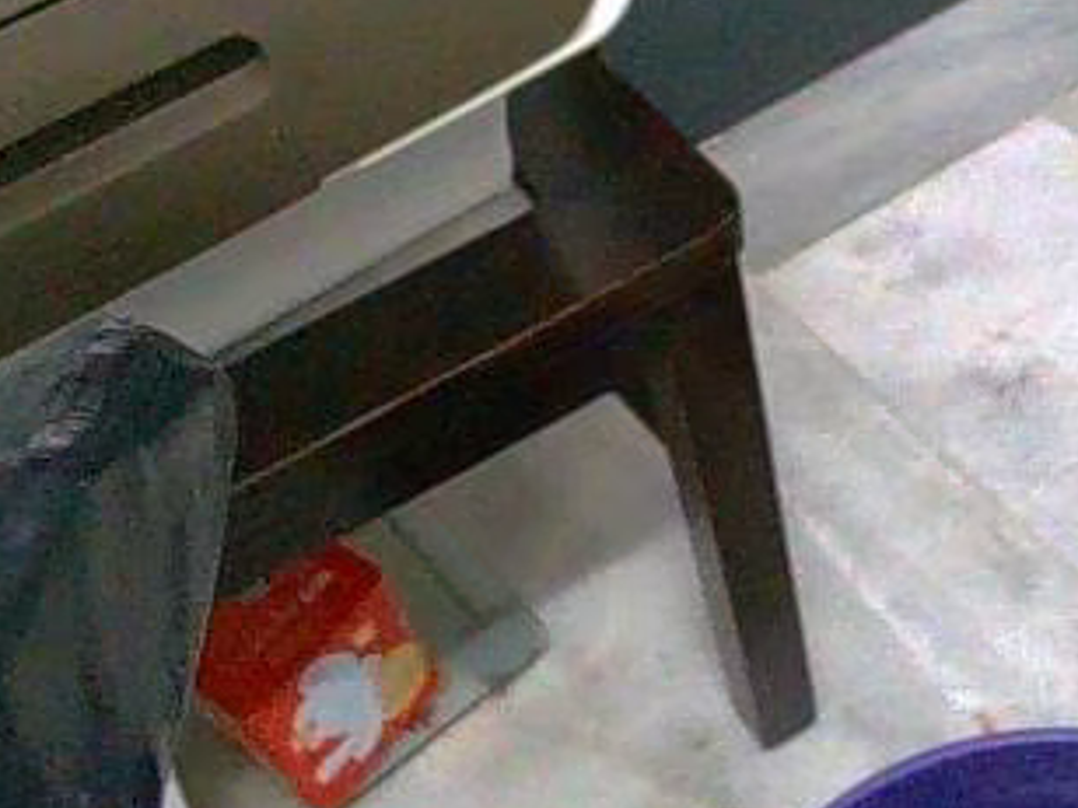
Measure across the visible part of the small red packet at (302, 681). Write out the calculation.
Physical size ≈ 10.7 cm
Opposite edges: (246, 745), (387, 585)
Apparent size = √((387 - 246)² + (745 - 585)²) = 213 px
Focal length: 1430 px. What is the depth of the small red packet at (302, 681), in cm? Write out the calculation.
Distance from the camera = focal length × physical size / apparent size = 1430 × 10.7 / 213 = 71.8 cm
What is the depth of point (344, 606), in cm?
71.8
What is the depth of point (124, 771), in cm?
7.8
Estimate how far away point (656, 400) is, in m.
0.59
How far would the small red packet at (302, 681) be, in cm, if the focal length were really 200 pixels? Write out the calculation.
Distance from the camera = focal length × physical size / apparent size = 200 × 10.7 / 213 = 10.0 cm
